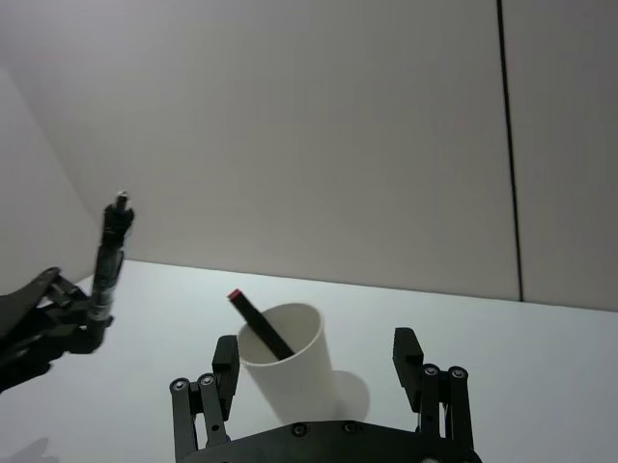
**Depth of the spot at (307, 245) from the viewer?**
24.7 inches

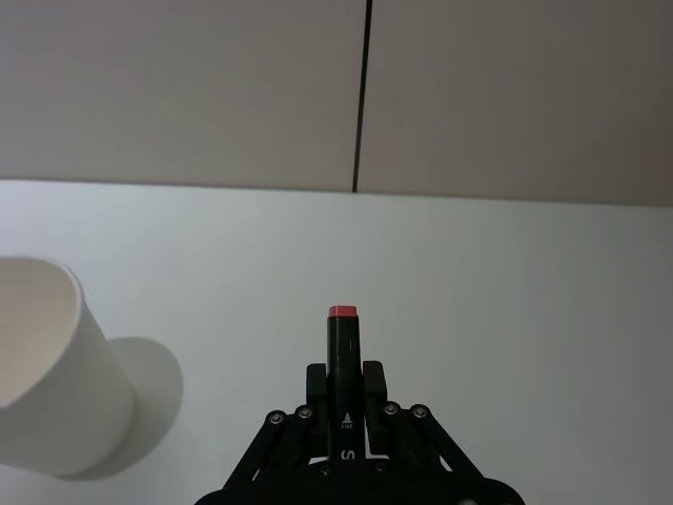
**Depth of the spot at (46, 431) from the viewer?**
8.5 inches

